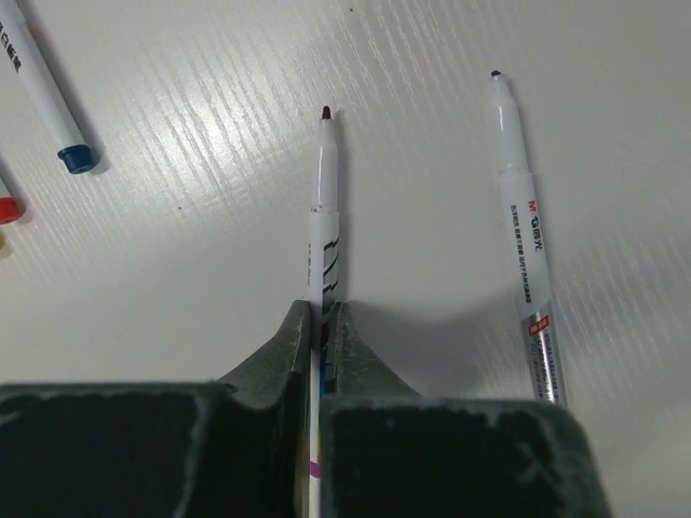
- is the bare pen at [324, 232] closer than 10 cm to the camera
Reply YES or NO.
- NO
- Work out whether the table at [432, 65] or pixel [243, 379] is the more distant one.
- The table at [432, 65] is more distant.
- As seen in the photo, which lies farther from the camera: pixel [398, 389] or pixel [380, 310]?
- Probably pixel [380, 310].
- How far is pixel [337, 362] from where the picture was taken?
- Looks like 9.3 cm.
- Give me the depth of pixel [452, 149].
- 13.1 cm.
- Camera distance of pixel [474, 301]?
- That's 13.9 cm.
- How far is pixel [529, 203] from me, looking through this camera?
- 12.6 cm or so.
